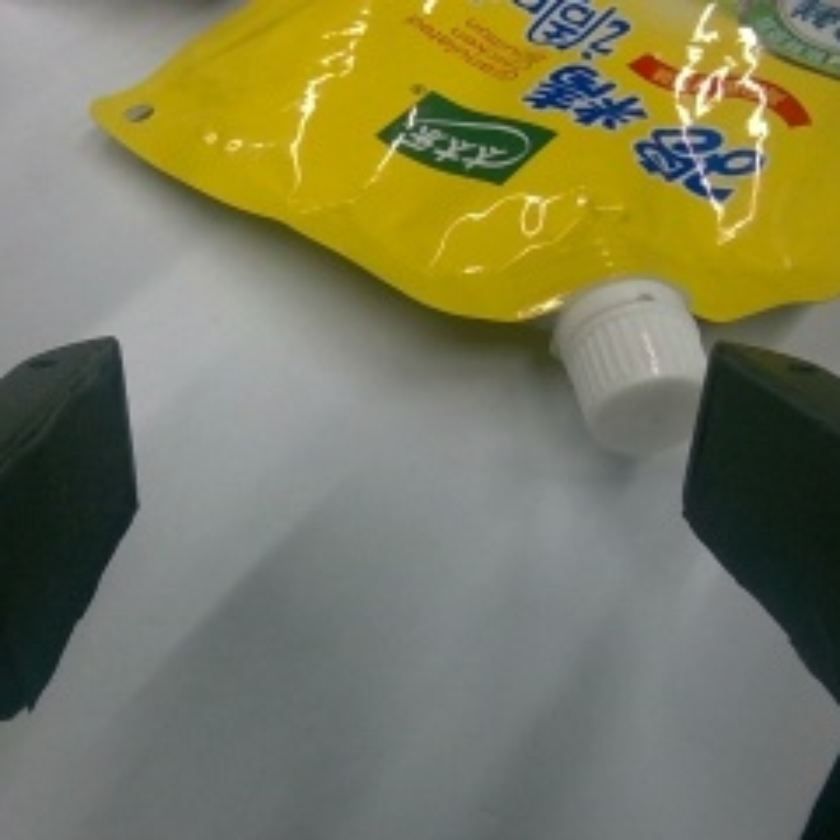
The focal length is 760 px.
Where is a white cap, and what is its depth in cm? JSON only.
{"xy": [628, 348], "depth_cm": 11.2}
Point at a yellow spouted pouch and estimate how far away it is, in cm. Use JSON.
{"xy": [614, 166], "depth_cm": 14.5}
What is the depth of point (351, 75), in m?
0.17
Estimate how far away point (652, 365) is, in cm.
10.9
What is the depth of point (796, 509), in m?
0.08
